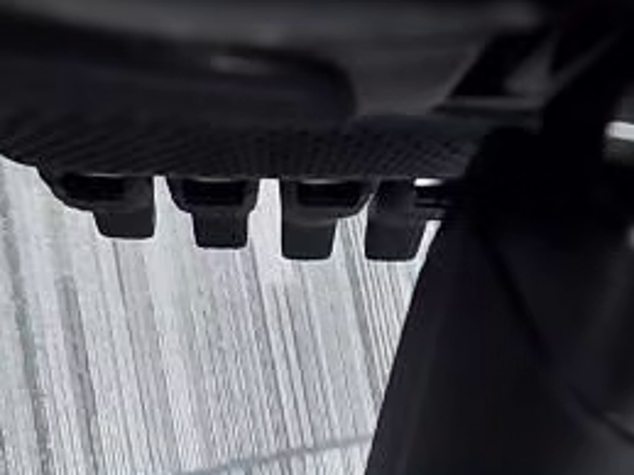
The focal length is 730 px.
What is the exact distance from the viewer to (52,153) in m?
0.076

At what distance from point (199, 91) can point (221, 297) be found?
61.0 cm

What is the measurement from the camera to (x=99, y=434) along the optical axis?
22.58 inches

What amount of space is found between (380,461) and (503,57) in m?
0.037

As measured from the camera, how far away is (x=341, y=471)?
0.669 m

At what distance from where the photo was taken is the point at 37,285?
0.581m

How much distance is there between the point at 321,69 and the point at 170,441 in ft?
1.946

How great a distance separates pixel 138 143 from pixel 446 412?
0.038 m

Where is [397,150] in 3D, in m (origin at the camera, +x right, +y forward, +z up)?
(0.007, 0.066, 0.007)

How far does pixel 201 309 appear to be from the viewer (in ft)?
2.107

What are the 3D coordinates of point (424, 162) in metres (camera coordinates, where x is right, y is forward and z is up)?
(0.010, 0.069, 0.007)

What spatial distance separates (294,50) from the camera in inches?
1.90

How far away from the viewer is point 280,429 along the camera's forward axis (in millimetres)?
650

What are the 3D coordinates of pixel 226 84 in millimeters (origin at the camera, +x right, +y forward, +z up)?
(-6, 51, 10)

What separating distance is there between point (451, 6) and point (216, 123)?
21 mm

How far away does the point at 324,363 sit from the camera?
688 mm

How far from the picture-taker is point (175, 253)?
643 mm
